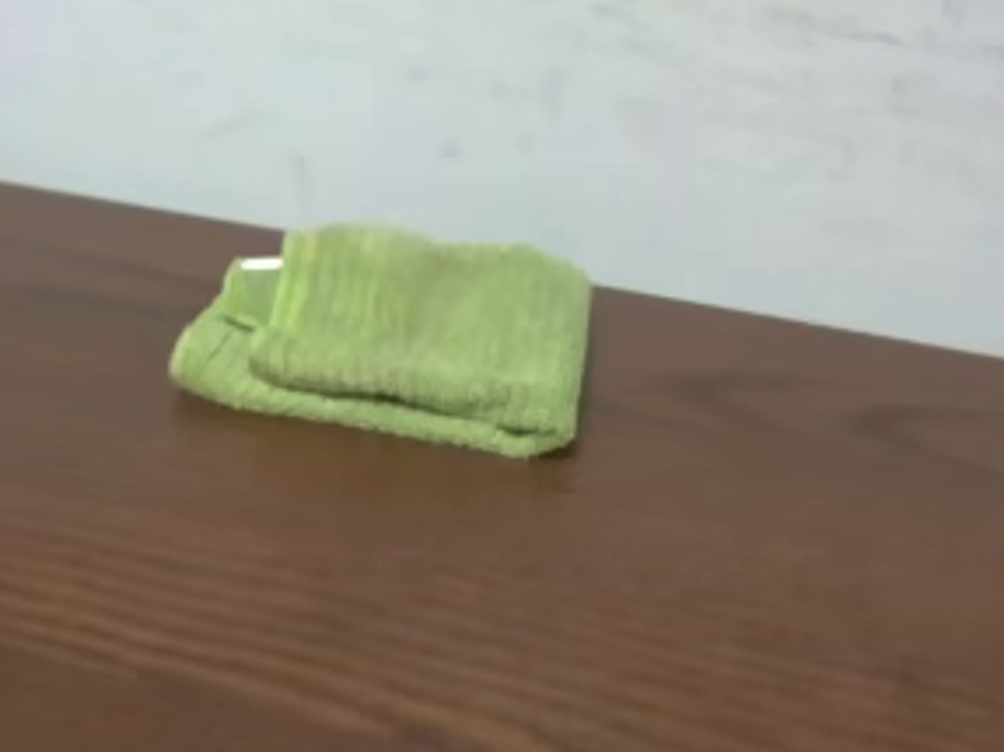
Tell me the actual length of the cloth.
=> 16.1 centimetres
Give the depth of the cloth relative to the camera.
=> 48.2 centimetres
